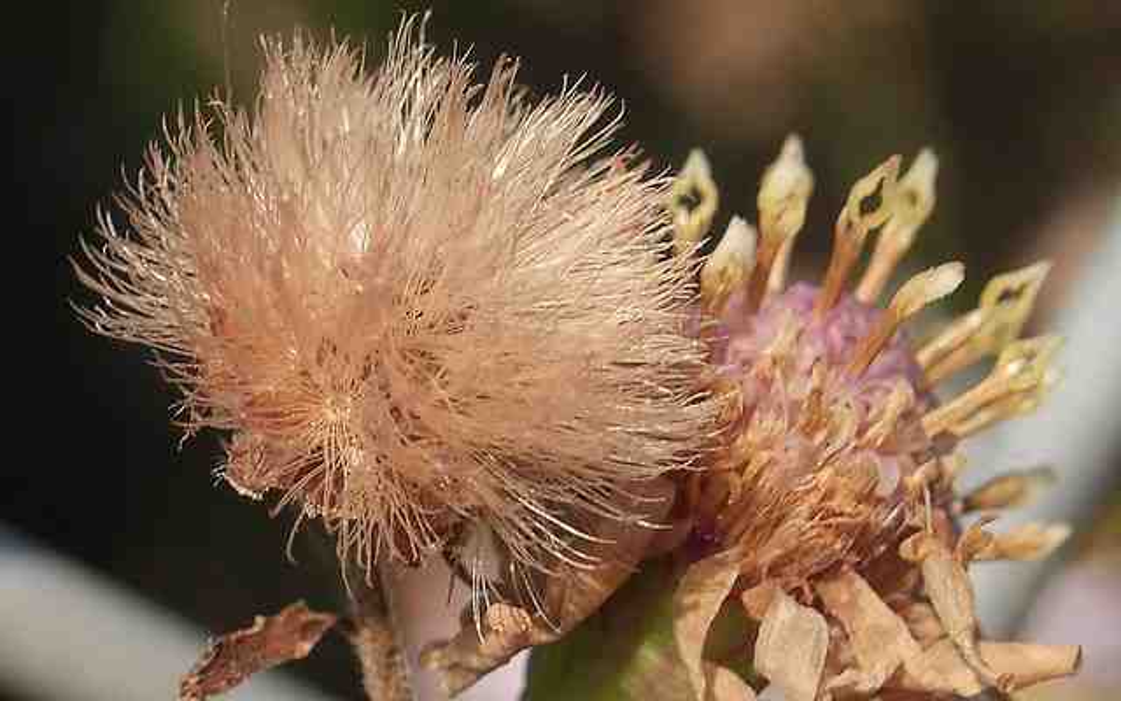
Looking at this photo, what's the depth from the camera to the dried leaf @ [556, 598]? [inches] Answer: It's 2.2 in away.
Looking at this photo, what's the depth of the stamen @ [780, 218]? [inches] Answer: It's 2.5 in away.
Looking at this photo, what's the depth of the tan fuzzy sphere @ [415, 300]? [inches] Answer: It's 2.1 in away.
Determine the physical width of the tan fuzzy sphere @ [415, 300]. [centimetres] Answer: Best guess: 1.3 cm.
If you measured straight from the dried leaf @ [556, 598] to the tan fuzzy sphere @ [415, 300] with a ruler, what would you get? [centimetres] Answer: Estimated: 0.7 cm.
